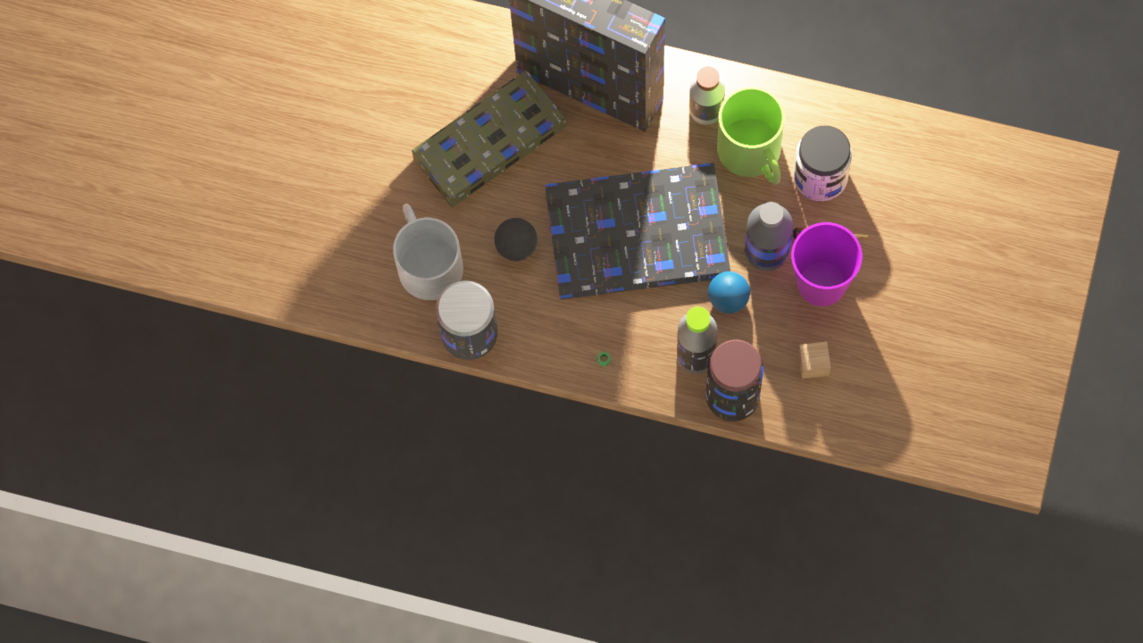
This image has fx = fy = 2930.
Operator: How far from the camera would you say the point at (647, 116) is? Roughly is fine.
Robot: The depth is 3.9 metres.
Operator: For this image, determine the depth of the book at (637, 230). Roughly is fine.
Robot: Looks like 3.8 metres.
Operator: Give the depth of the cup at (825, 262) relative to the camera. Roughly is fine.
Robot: Maybe 3.8 metres.
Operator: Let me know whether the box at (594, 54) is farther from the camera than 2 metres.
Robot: Yes.
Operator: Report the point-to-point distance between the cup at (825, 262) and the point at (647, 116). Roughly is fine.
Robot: That's roughly 0.3 metres.
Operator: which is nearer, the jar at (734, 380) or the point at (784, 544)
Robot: The jar at (734, 380), I think.
